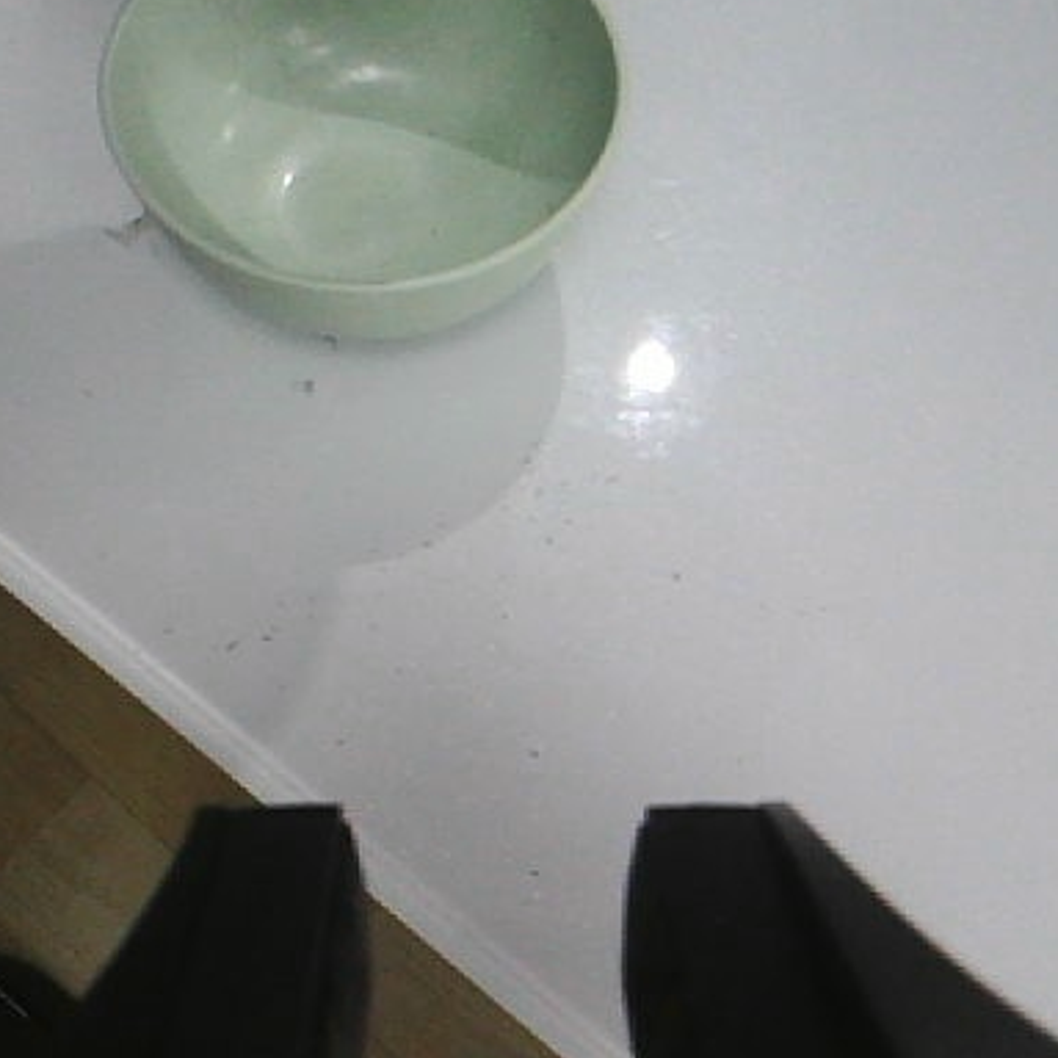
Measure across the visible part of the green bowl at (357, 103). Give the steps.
Actual size ≈ 12.7 cm
Edge pixels: (106, 124), (611, 124)
Size in pixels = 611 - 106 = 505 px
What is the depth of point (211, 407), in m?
0.374
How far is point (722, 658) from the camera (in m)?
0.348
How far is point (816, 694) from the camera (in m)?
0.344
